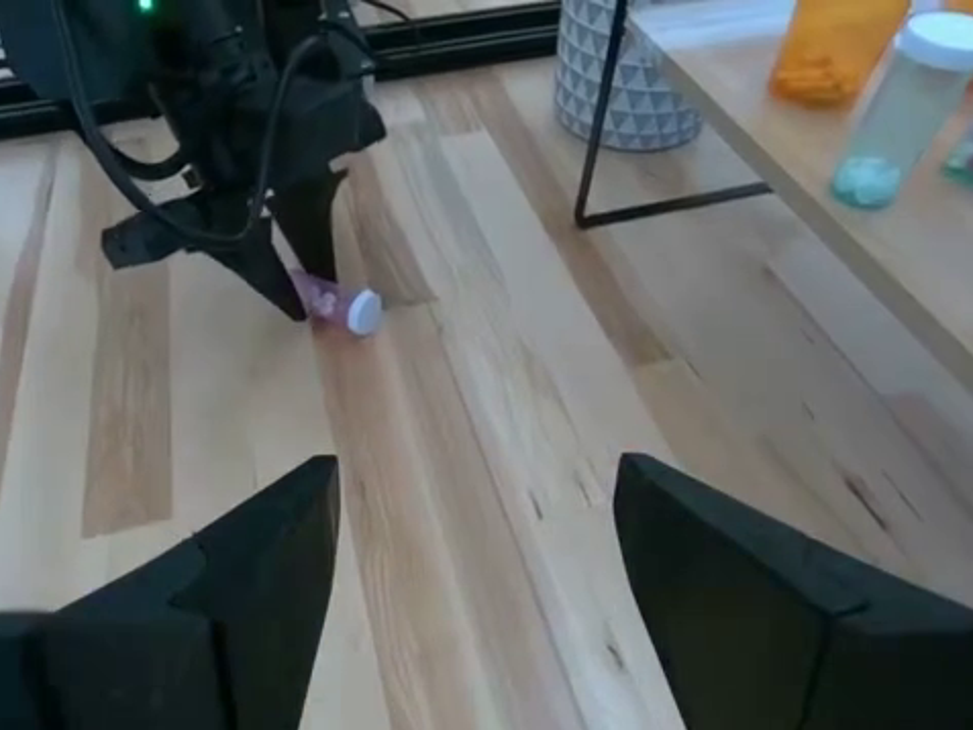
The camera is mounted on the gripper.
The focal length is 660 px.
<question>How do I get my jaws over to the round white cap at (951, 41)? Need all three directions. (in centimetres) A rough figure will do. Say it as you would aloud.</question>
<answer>Sixteen centimetres right; eight centimetres up; thirteen centimetres forward</answer>
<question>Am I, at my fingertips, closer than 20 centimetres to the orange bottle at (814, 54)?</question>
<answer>Nope</answer>
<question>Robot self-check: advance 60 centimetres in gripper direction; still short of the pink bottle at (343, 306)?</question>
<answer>Nope</answer>
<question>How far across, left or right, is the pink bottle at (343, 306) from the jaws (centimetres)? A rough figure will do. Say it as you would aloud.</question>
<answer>Six centimetres left</answer>
